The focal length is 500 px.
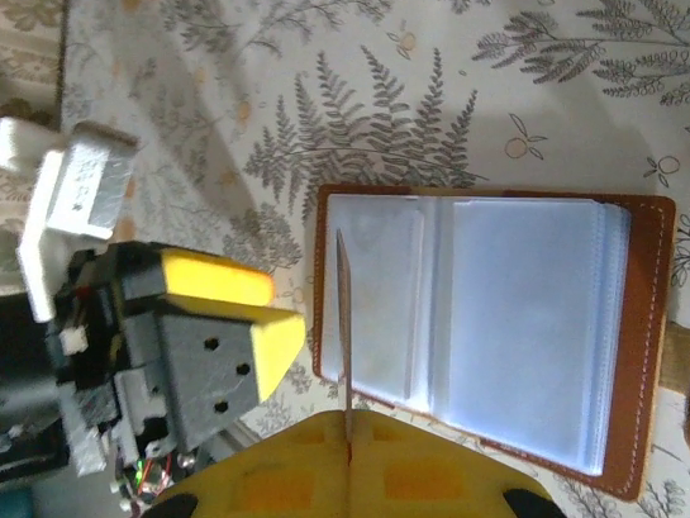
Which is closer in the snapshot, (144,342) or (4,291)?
(144,342)

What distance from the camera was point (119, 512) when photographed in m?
0.459

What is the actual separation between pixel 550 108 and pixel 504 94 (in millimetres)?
20

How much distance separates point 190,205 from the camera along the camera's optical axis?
0.355 meters

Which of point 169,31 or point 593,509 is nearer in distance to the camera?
point 593,509

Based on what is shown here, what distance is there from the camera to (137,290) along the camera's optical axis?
0.786 feet

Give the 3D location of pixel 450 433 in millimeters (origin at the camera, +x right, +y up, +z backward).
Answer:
(47, -78, -221)

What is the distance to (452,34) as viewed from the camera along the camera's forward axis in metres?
0.207

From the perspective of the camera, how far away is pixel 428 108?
8.55 inches

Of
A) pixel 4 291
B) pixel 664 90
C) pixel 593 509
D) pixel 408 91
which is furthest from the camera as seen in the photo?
pixel 4 291

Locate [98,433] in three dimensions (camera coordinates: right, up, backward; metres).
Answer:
(-0.092, -0.065, -0.183)

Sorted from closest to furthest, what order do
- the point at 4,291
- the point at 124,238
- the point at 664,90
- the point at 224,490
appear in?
the point at 224,490
the point at 664,90
the point at 124,238
the point at 4,291

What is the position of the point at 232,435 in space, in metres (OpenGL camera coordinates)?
(-0.075, -0.117, -0.331)

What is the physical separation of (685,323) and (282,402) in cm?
21.2

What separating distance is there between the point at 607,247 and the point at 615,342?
3.2cm

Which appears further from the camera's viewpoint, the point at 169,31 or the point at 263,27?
the point at 169,31

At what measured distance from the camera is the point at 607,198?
16.7 centimetres

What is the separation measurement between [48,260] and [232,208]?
0.139m

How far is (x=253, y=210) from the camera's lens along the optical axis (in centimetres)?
30.6

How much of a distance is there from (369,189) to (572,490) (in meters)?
0.150

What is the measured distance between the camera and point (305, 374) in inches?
11.09

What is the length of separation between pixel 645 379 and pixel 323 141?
18.0 centimetres

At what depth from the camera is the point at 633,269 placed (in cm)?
16.1
